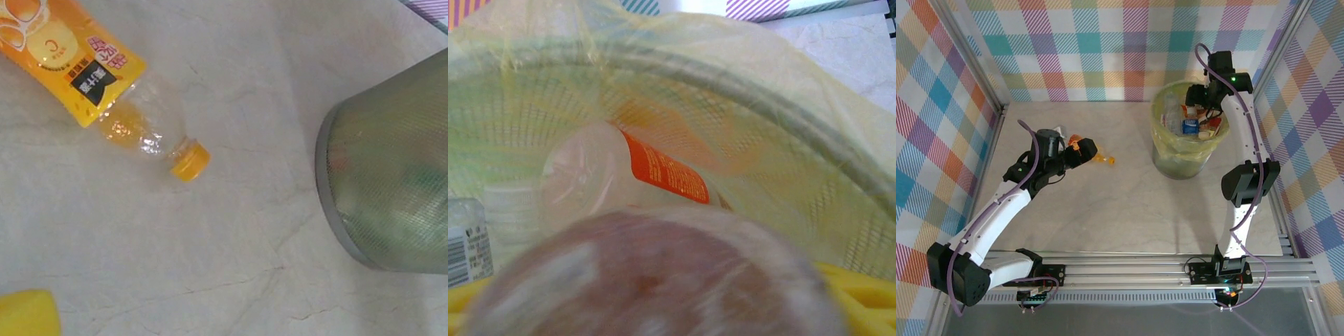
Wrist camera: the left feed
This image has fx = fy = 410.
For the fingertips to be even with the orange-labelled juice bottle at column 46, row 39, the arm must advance 19 centimeters.
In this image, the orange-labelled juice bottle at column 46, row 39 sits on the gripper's left.
